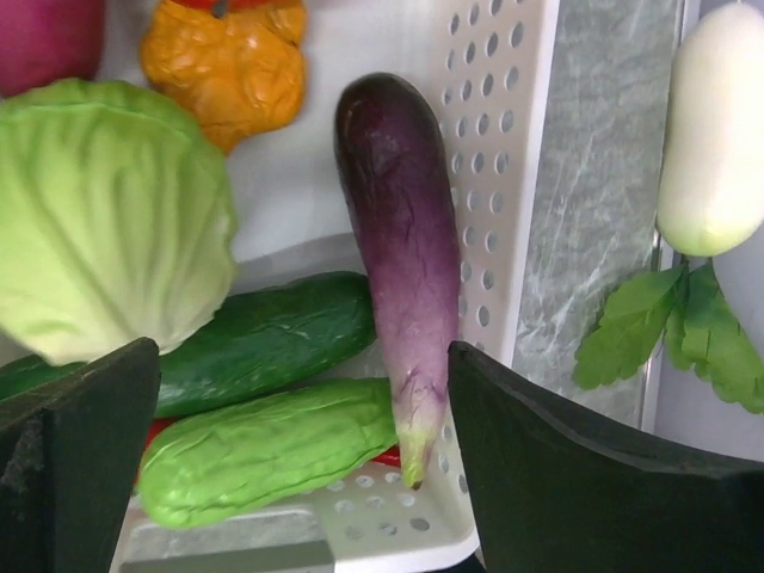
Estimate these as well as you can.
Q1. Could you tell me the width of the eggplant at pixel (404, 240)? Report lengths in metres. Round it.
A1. 0.04

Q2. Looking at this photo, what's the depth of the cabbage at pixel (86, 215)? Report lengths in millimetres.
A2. 146

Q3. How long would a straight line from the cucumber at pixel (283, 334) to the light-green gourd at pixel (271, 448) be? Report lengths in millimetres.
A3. 45

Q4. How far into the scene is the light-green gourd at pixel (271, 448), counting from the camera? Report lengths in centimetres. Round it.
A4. 20

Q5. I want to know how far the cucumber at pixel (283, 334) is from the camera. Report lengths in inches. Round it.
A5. 8

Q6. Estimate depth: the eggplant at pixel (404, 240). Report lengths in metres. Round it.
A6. 0.20

